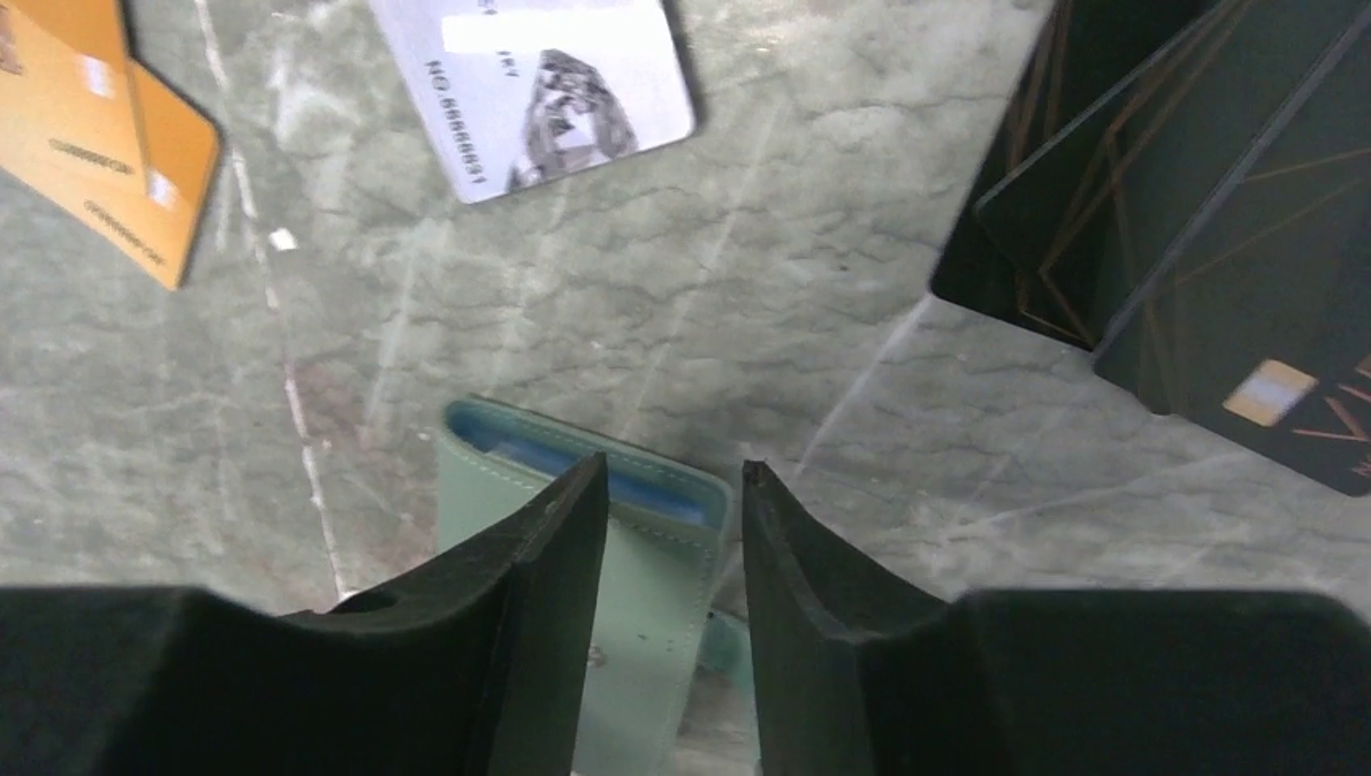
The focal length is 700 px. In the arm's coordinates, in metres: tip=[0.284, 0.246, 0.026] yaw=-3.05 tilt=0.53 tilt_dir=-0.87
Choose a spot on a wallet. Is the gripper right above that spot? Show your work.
Wallet: at (623, 632)
Going straight down, the gripper lands at: (697, 434)
Offset right in the picture ≈ -0.012 m
Offset up in the picture ≈ -0.048 m
Picture right, in the arm's axes = (cos(yaw), sin(yaw)) = (cos(-3.05), sin(-3.05)) = (-0.996, -0.091)
Picture up, in the arm's axes = (-sin(yaw), cos(yaw)) = (0.091, -0.996)
Move = offset right × picture right + offset up × picture up = -0.012 × (-0.996, -0.091) + (-0.048) × (0.091, -0.996) = (0.008, 0.049) m
Goal = tip + move = (0.284, 0.246) + (0.008, 0.049) = (0.292, 0.295) m
Distance to move = √(0.008² + 0.049²) = 0.050 m
Lined up (within 0.02 m)? 0.050 ≥ 0.02, so no
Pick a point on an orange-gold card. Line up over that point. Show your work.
Orange-gold card: at (99, 131)
Going straight down, the gripper lands at: (697, 434)
Offset right in the picture ≈ -0.156 m
Offset up in the picture ≈ 0.065 m
Picture right, in the arm's axes = (cos(yaw), sin(yaw)) = (cos(-3.05), sin(-3.05)) = (-0.996, -0.091)
Picture up, in the arm's axes = (-sin(yaw), cos(yaw)) = (0.091, -0.996)
Move = offset right × picture right + offset up × picture up = -0.156 × (-0.996, -0.091) + 0.065 × (0.091, -0.996) = (0.161, -0.051) m
Goal = tip + move = (0.284, 0.246) + (0.161, -0.051) = (0.445, 0.195) m
Distance to move = √(0.161² + (-0.051)²) = 0.169 m
Lined up before the move (within 0.02 m)? 0.169 ≥ 0.02, so no
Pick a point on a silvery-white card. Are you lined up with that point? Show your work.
Silvery-white card: at (540, 83)
Going straight down, the gripper lands at: (697, 434)
Offset right in the picture ≈ -0.028 m
Offset up in the picture ≈ 0.076 m
Picture right, in the arm's axes = (cos(yaw), sin(yaw)) = (cos(-3.05), sin(-3.05)) = (-0.996, -0.091)
Picture up, in the arm's axes = (-sin(yaw), cos(yaw)) = (0.091, -0.996)
Move = offset right × picture right + offset up × picture up = -0.028 × (-0.996, -0.091) + 0.076 × (0.091, -0.996) = (0.035, -0.073) m
Goal = tip + move = (0.284, 0.246) + (0.035, -0.073) = (0.319, 0.173) m
Distance to move = √(0.035² + (-0.073)²) = 0.081 m
Lined up (within 0.02 m)? 0.081 ≥ 0.02, so no
